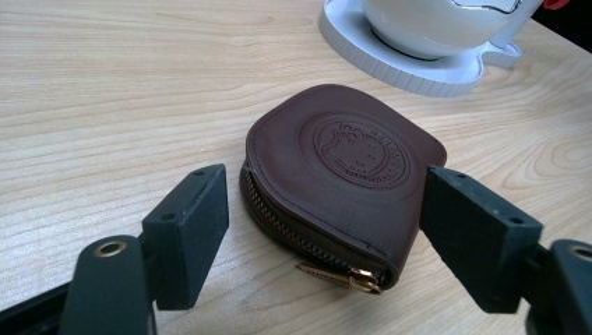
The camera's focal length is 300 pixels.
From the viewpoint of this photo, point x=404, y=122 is 0.18 m away.
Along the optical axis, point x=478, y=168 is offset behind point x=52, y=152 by 0.08 m.
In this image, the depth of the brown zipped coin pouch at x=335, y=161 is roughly 0.14 m.
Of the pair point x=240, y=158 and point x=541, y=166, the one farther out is point x=541, y=166.
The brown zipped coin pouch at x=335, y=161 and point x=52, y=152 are 0.13 m apart.
